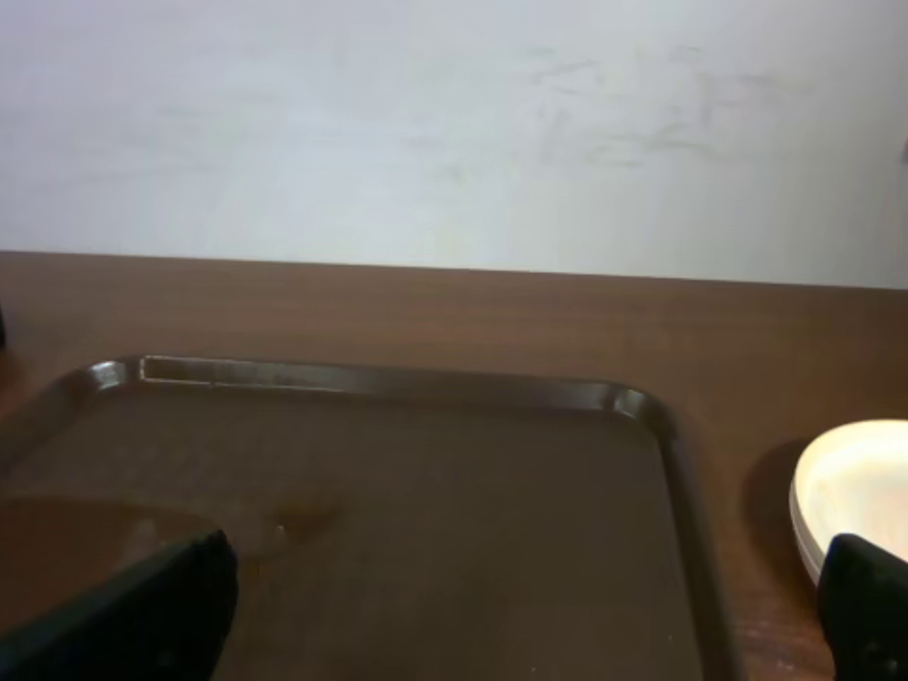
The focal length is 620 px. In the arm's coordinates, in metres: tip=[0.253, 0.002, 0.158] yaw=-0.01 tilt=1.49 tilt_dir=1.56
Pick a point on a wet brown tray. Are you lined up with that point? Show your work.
Wet brown tray: at (456, 509)
Where the gripper would land if lowered vertically: below the picture
Error right in the picture: about -0.034 m
Error up in the picture: about 0.181 m
Picture right, in the arm's axes = (cos(yaw), sin(yaw)) = (cos(-0.01), sin(-0.01)) = (1.000, -0.010)
Picture up, in the arm's axes = (-sin(yaw), cos(yaw)) = (0.010, 1.000)
Move = error right * picture right + error up * picture up = -0.034 * (1.000, -0.010) + 0.181 * (0.010, 1.000) = (-0.032, 0.181) m
Target = tip + move = (0.253, 0.002) + (-0.032, 0.181) = (0.221, 0.183) m
Length of the move = sqrt((-0.032)^2 + 0.181^2) = 0.184 m
Lined up (within 0.02 m)? 0.184 >= 0.02, so no
